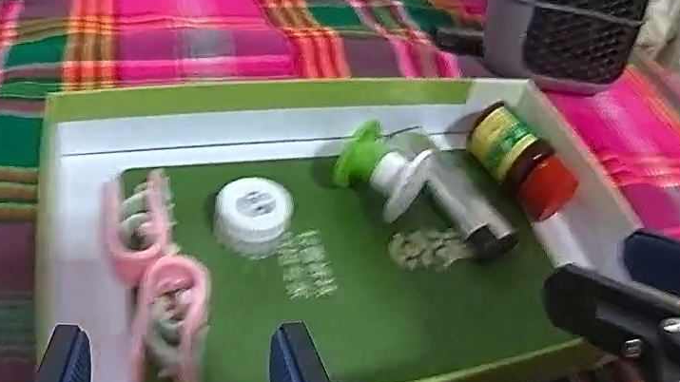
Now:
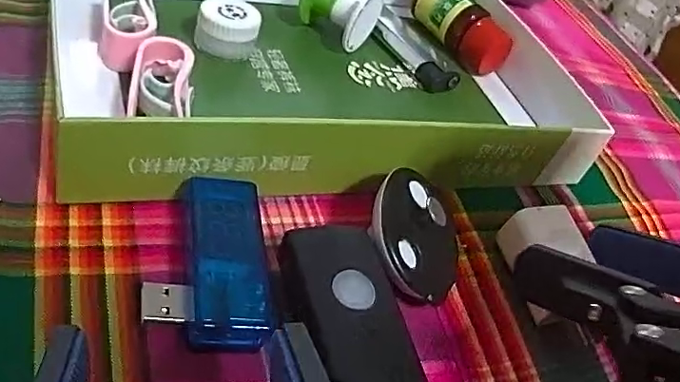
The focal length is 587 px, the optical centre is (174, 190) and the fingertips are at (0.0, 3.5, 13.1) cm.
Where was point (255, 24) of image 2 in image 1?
[282, 217]
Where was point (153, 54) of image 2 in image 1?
[163, 279]
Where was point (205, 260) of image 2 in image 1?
out of view
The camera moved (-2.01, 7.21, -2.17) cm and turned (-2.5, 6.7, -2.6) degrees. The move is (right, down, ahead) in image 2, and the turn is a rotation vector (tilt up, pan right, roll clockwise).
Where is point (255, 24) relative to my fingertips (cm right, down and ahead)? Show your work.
Same point in image 1: (282, 217)
Lens distortion: small
With the camera's turn undone = (282, 217) rotated by (2.5, -6.7, 2.6) degrees = (211, 194)
Parallax in y = 194 - 24 = 170 px
Pixels from centre = 194 - 190 = 4 px
Depth = (focal length * move down - pixels from centre * move ahead) / parallax = (587 * 7.21 - 4 * (-2.17)) / 170 = (4232.27 - (-8.68)) / 170 = 4240.95 / 170 = 24.9 cm
Right of the camera ≈ 3.5 cm
Down from the camera ≈ -7.3 cm
From the fingertips = (right, down, depth) - fingertips = (3.5, -7.3, 24.9) - (0.0, 3.5, 13.1) = (3.5, -10.8, 11.8) cm
Between the fingers? no
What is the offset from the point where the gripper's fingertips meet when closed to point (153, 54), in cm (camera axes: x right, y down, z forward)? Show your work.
Same point in image 1: (163, 279)
Lens distortion: small
With the camera's turn undone = (163, 279) rotated by (2.5, -6.7, 2.6) degrees = (91, 251)
Parallax in y = 251 - 54 = 197 px
Pixels from centre = 251 - 190 = 61 px
Depth = (focal length * move down - pixels from centre * move ahead) / parallax = (587 * 7.21 - 61 * (-2.17)) / 197 = (4232.27 - (-132.37)) / 197 = 4364.64 / 197 = 22.2 cm
Right of the camera = (x - centre x) * depth / focal length = (153 - 174) * 22.2 / 587 = -0.8 cm
Down from the camera = (y - centre y) * depth / focal length = (54 - 190) * 22.2 / 587 = -5.1 cm
From the fingertips = (right, down, depth) - fingertips = (-0.8, -5.1, 22.2) - (0.0, 3.5, 13.1) = (-0.8, -8.6, 9.1) cm
Between the fingers? no
